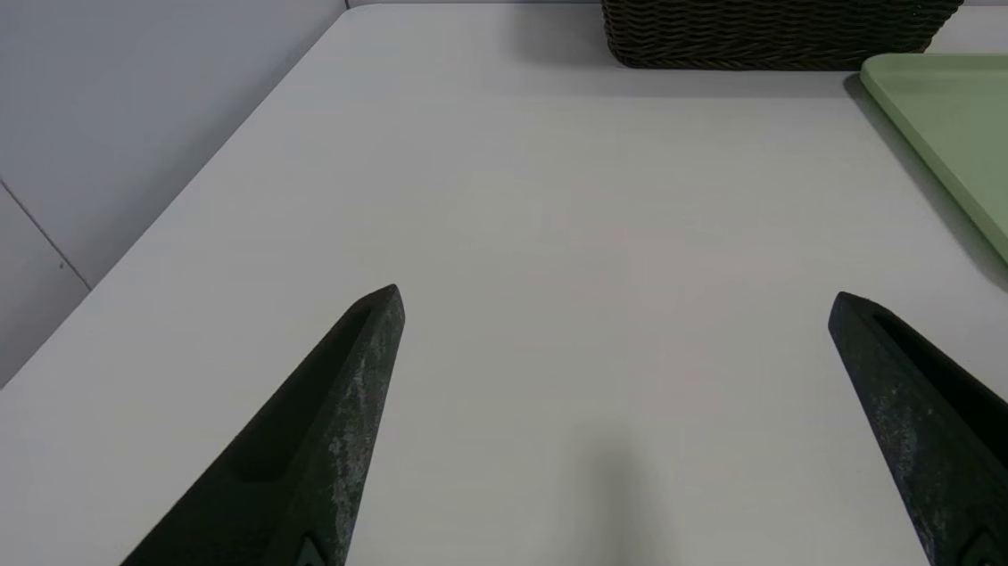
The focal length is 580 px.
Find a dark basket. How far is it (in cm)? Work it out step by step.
Pixel: (767, 36)
Edge pixels: (606, 35), (933, 35)
Size in pixels = 933 - 606 = 327 px
Physical size ≈ 23.5 cm
Depth = focal length × physical size / size in pixels = 580 × 23.5 / 327 = 41.7 cm
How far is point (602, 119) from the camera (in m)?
0.381
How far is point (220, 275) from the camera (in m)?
0.271
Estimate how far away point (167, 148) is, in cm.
33.3
